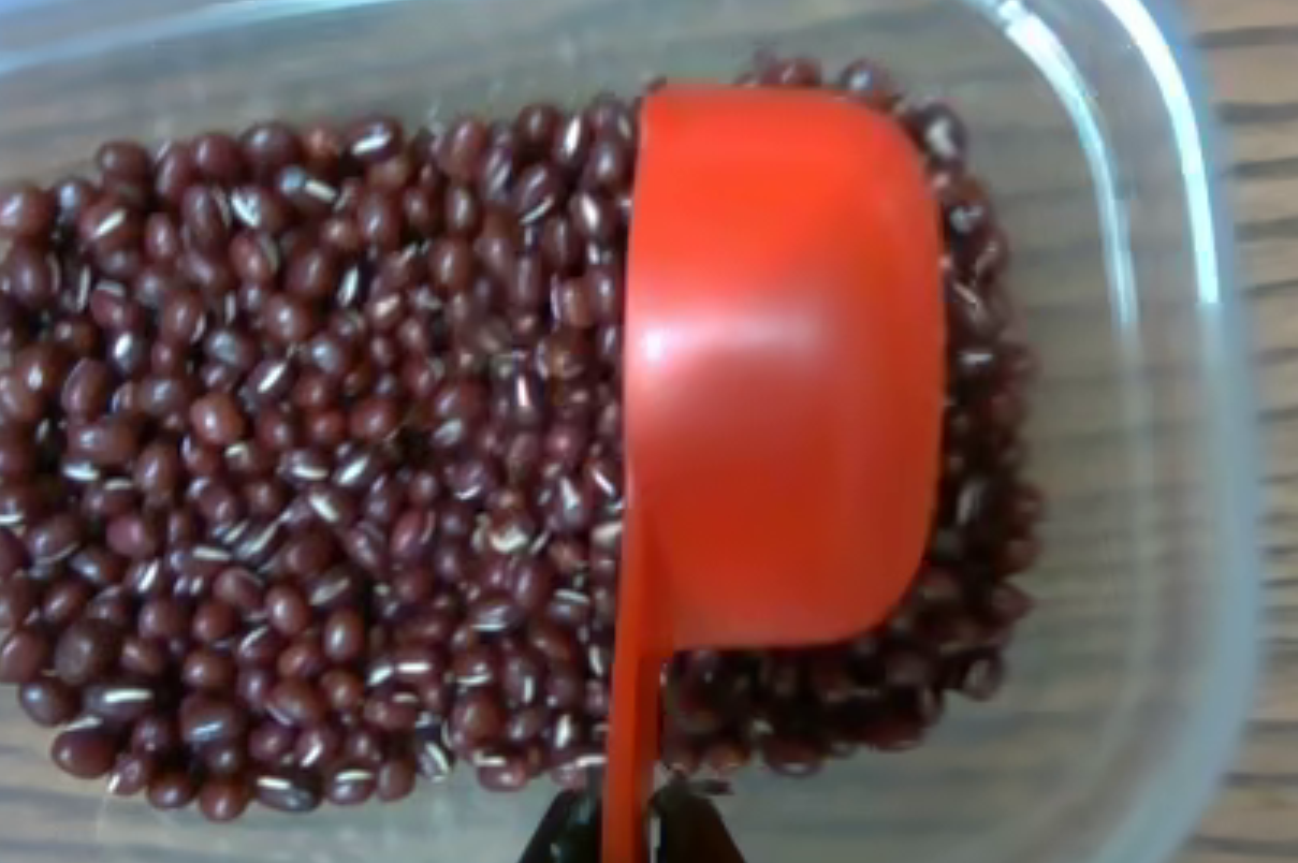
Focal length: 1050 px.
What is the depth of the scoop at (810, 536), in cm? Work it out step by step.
Physical size ≈ 2.9 cm
Endpoints: (621, 528), (927, 542)
Size in the image = √((927 − 621)² + (542 − 528)²) = 306 px
Distance from the camera = focal length × physical size ÷ size in the image = 1050 × 2.9 ÷ 306 = 10.0 cm
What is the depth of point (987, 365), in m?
0.131
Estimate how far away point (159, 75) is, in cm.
17.9
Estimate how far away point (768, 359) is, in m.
0.091
